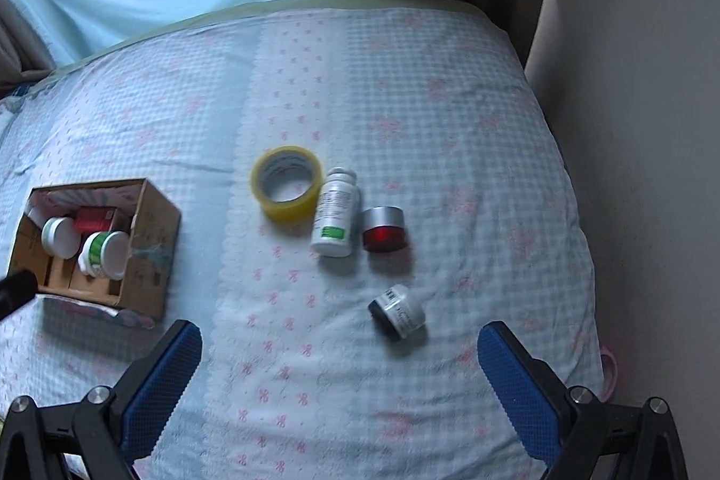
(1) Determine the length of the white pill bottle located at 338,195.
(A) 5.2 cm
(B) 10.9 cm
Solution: B
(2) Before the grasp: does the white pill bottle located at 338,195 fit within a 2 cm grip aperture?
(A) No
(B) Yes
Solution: A
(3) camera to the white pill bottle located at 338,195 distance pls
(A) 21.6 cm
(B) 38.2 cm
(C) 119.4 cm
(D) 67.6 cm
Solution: B
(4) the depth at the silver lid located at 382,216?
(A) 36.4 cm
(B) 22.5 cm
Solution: A
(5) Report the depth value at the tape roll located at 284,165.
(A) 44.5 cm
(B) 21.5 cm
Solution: A
